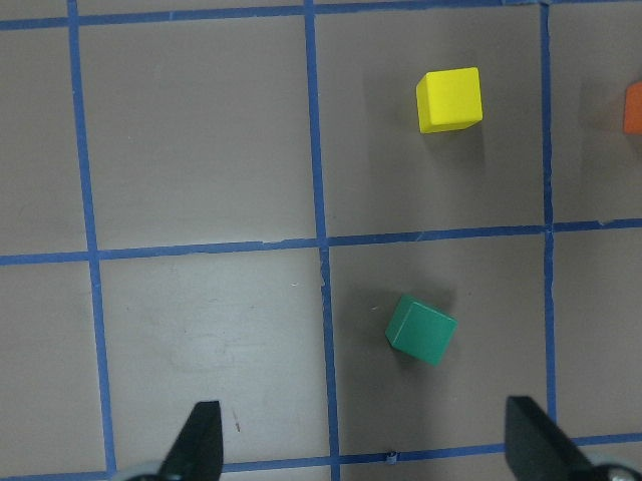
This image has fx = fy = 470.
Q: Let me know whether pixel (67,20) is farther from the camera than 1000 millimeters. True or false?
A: False
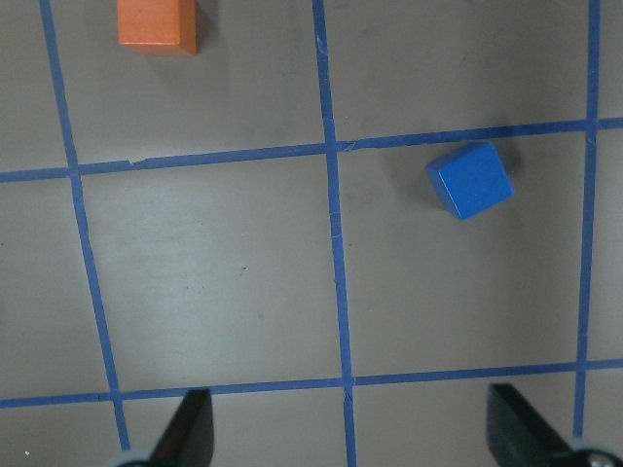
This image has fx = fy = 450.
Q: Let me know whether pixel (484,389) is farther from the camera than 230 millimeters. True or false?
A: True
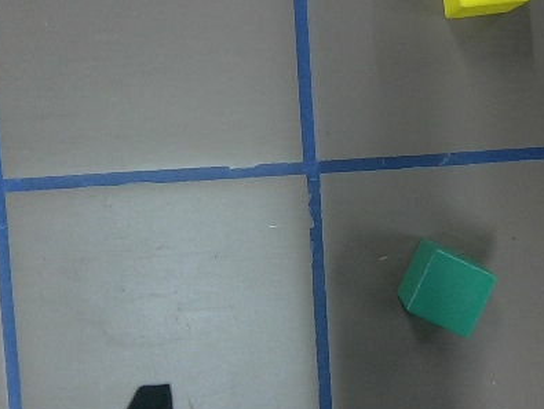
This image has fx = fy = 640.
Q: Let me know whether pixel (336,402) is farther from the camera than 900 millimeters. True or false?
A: False
